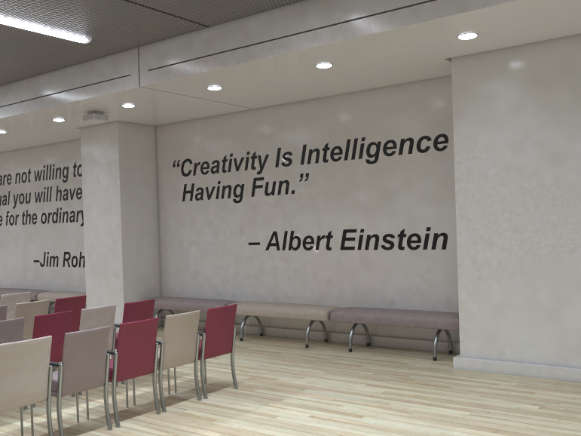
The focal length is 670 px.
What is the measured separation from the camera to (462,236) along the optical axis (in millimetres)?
7615

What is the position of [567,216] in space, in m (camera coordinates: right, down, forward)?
(2.84, -0.02, 6.97)

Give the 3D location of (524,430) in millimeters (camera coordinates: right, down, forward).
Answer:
(1846, 1679, 5336)

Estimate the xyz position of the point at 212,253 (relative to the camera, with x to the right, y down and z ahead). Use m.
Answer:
(-1.29, 0.58, 10.95)

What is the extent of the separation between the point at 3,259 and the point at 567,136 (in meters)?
12.0

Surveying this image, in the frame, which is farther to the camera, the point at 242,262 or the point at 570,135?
the point at 242,262

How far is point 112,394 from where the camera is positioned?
222 inches

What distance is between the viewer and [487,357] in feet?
24.5

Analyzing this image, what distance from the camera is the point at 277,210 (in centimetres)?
1016

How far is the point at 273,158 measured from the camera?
33.5ft

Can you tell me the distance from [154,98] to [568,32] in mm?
5238

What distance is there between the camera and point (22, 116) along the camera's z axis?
10210 millimetres

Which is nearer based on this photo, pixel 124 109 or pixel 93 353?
pixel 93 353

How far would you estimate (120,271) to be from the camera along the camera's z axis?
10992 mm

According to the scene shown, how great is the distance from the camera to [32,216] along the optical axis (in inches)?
546

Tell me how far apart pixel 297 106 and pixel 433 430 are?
576 centimetres

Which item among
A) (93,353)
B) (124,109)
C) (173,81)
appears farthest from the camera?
(124,109)

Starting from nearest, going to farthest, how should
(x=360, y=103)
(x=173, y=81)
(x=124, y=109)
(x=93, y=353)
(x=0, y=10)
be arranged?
(x=93, y=353), (x=0, y=10), (x=173, y=81), (x=360, y=103), (x=124, y=109)

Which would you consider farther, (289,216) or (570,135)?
(289,216)

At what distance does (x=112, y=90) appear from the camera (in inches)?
344

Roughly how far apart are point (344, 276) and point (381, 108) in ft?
7.82

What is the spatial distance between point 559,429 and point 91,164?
340 inches

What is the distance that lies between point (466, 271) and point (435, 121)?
215 centimetres
